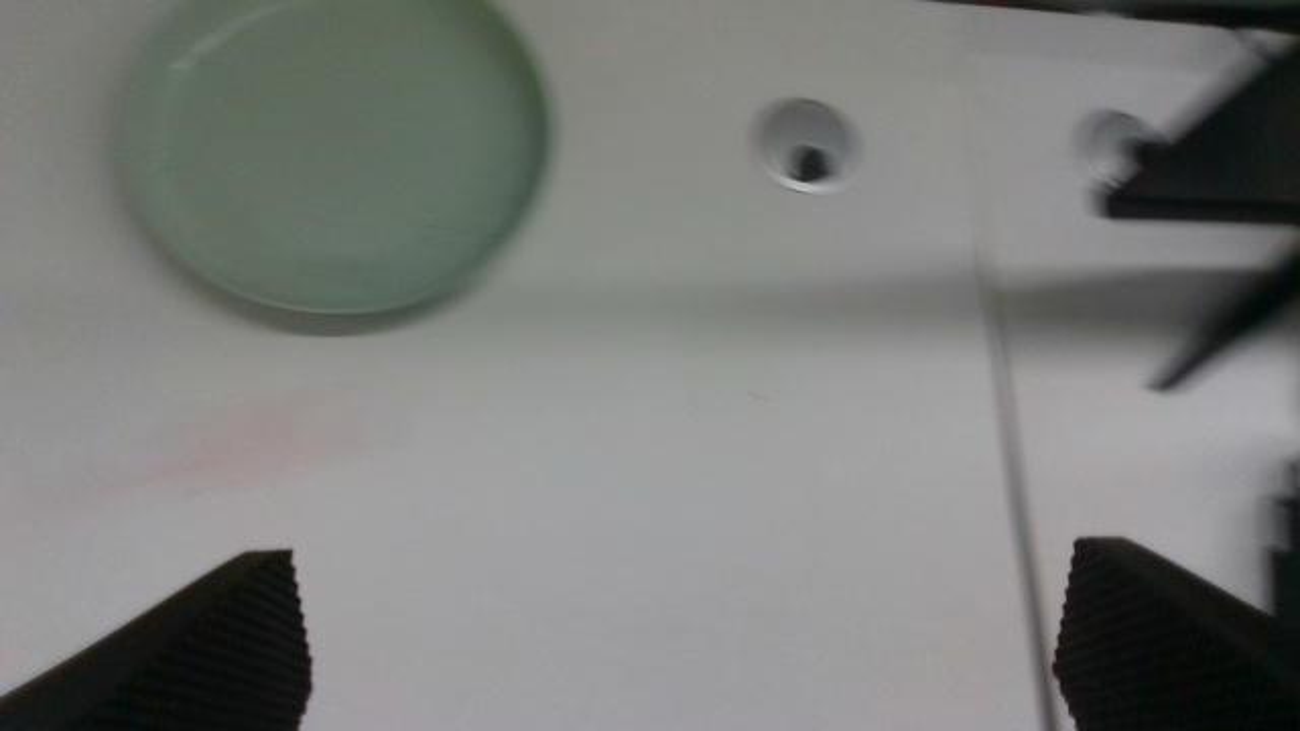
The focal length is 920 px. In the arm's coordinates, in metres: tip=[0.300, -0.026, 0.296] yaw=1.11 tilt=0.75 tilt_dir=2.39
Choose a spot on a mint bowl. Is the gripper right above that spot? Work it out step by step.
Mint bowl: at (334, 151)
Going straight down, the gripper lands at: (492, 686)
Offset right in the image ≈ -0.087 m
Offset up in the image ≈ 0.235 m
Image right, in the arm's axes = (cos(yaw), sin(yaw)) = (cos(1.11), sin(1.11)) = (0.445, 0.896)
Image up, in the arm's axes = (-sin(yaw), cos(yaw)) = (-0.896, 0.445)
Move = offset right × image right + offset up × image up = -0.087 × (0.445, 0.896) + 0.235 × (-0.896, 0.445) = (-0.249, 0.027) m
New position = tip + move = (0.300, -0.026) + (-0.249, 0.027) = (0.051, 0.001) m
Length of the move = √((-0.249)² + 0.027²) = 0.250 m
Lined up (within 0.02 m)? 0.250 ≥ 0.02, so no
